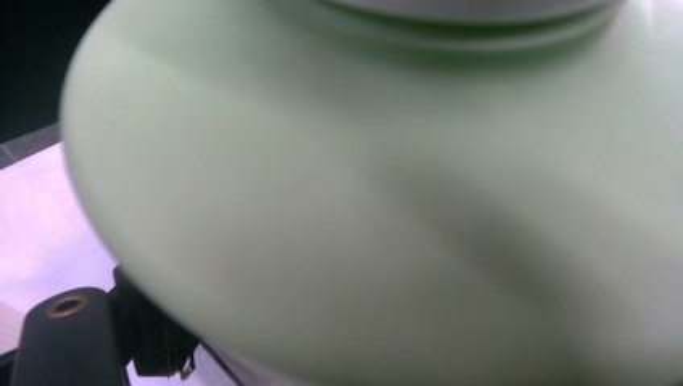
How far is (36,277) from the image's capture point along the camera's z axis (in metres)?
0.294

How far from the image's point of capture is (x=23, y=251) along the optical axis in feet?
1.011

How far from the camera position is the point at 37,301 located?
28.3cm

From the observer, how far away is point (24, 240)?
1.032ft

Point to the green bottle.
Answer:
[363,200]

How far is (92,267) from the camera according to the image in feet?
0.992

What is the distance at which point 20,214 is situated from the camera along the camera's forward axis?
330 millimetres
